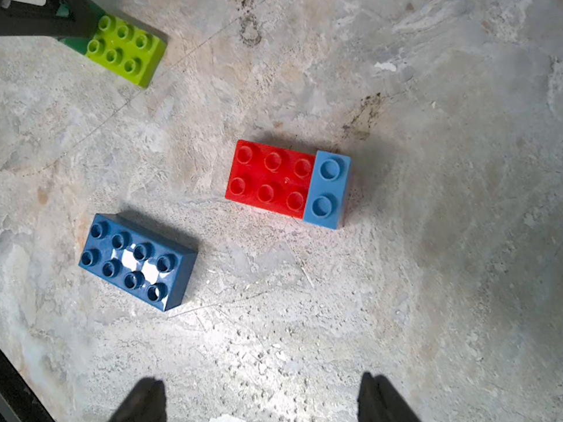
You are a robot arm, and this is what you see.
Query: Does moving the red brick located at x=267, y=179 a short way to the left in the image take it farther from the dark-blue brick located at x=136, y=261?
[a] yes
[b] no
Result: b
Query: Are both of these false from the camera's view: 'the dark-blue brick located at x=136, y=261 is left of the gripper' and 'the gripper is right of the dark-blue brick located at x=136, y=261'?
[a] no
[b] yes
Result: a
